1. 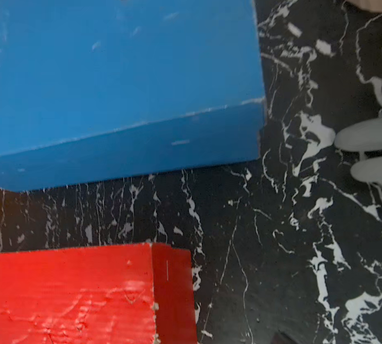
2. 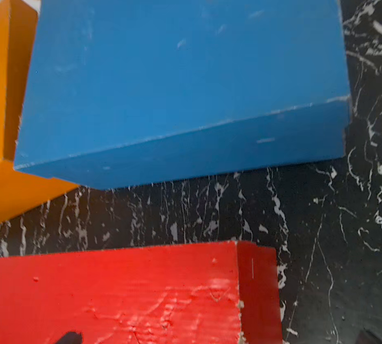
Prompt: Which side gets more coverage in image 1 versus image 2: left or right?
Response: right

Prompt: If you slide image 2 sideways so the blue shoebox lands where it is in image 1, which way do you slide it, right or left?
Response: left

